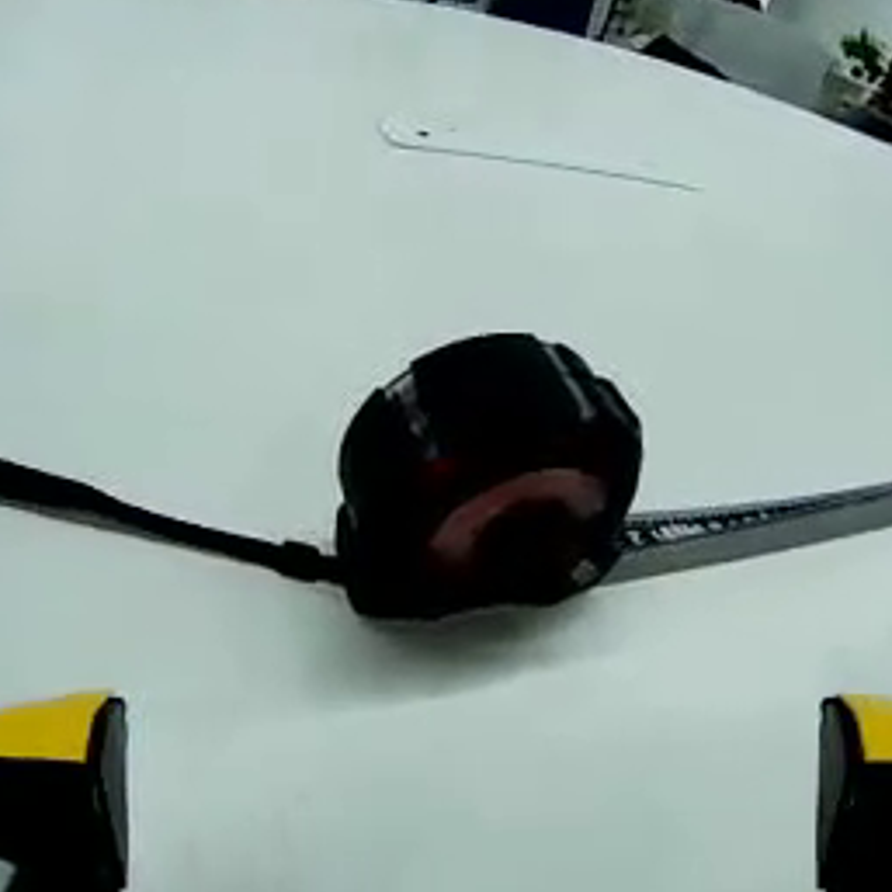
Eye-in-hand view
- the tape measure case - width (centimeters): 8
- the tape measure case distance from lens (centimeters): 18
